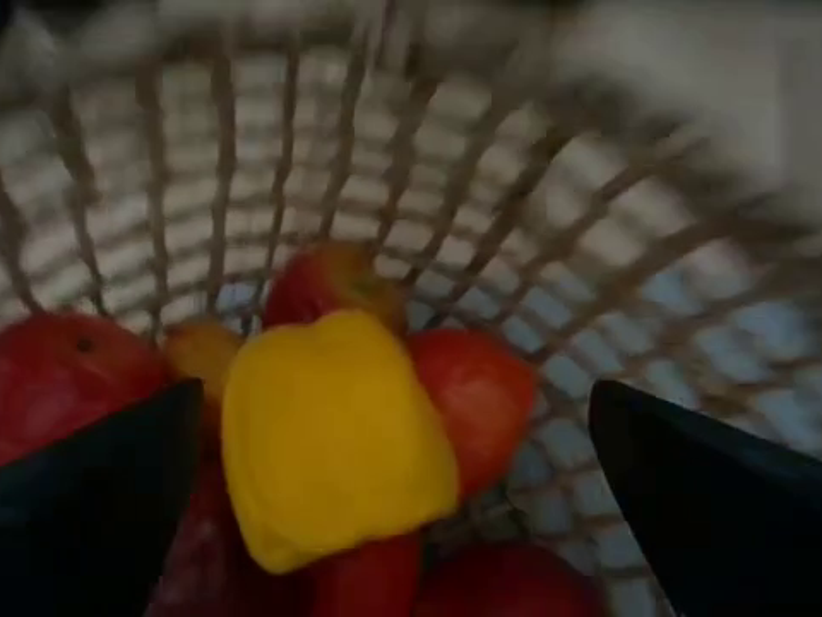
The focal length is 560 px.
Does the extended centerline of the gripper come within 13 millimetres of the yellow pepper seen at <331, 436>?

no

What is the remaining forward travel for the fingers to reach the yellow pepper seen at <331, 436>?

33 millimetres

